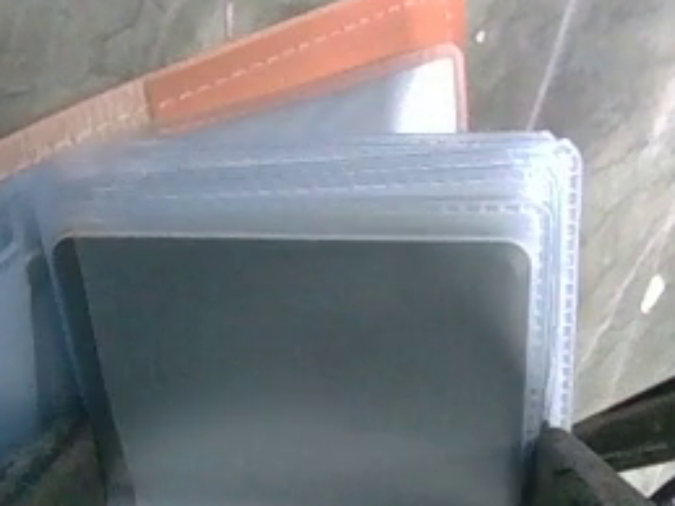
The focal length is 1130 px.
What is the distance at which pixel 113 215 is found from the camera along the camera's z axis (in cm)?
12.5

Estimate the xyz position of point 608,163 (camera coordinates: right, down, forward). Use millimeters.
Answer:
(57, -19, 236)

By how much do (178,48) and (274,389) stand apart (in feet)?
0.152

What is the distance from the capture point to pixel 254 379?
0.429 feet

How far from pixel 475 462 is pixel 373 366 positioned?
0.018 m

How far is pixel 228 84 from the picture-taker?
0.500 feet

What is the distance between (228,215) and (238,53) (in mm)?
37

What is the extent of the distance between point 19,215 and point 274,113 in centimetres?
4.2

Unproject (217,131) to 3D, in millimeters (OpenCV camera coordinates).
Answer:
(-16, -16, 149)

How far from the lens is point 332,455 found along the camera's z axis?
134 mm

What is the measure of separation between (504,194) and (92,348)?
51mm

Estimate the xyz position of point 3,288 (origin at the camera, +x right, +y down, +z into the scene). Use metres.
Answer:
(-0.039, 0.004, 0.132)

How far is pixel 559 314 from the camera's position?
0.133m

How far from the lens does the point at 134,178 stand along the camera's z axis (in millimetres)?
129

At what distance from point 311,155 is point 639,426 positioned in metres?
0.057

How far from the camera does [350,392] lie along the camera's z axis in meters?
0.130

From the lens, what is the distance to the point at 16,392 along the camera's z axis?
136 millimetres

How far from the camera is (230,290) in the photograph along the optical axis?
12.6 centimetres
